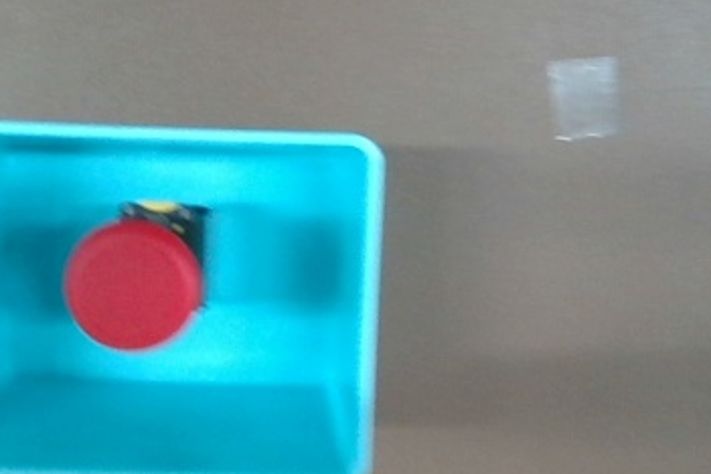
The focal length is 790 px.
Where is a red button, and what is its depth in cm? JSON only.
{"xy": [134, 284], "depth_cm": 23.5}
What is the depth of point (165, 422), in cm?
28.7
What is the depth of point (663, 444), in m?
0.320
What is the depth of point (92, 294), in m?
0.234
